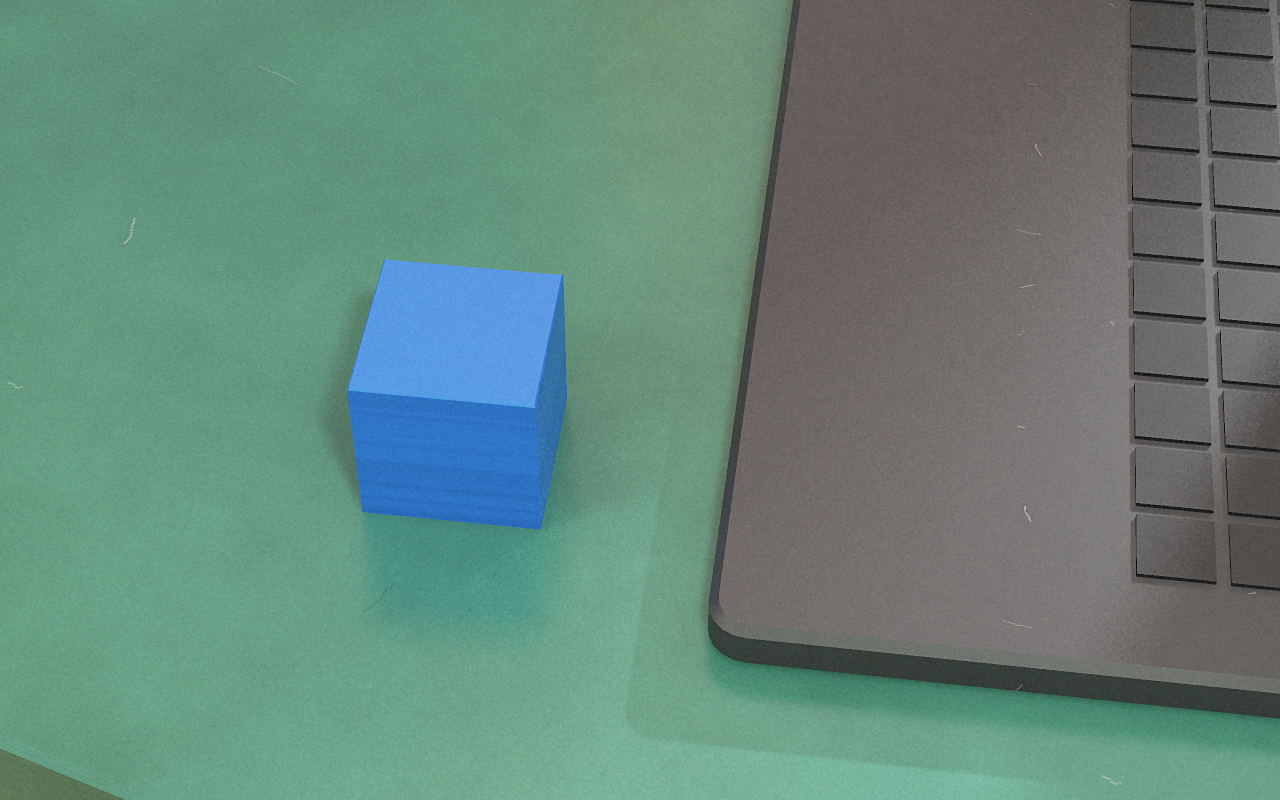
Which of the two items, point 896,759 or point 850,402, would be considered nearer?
point 896,759

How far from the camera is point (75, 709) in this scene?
490mm

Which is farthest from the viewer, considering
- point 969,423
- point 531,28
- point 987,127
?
point 531,28

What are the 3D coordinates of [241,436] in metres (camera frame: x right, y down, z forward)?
(-0.088, 0.008, 0.540)

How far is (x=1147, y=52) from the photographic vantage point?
2.009 feet

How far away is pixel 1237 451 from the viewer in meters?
0.52

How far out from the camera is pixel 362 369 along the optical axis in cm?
50.0

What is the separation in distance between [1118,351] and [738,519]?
0.10 meters

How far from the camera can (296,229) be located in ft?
1.92

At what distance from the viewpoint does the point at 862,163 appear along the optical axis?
0.58m

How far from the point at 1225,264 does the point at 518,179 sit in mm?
169

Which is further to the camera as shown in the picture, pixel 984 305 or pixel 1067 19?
pixel 1067 19

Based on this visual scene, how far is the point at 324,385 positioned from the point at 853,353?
4.66 inches

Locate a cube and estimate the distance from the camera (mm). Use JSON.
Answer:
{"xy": [459, 393], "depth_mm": 496}

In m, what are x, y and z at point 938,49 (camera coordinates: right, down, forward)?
(0.075, -0.088, 0.613)

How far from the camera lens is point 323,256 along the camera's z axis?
57.9cm

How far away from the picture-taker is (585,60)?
2.063ft

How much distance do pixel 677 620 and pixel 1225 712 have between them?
0.365 ft
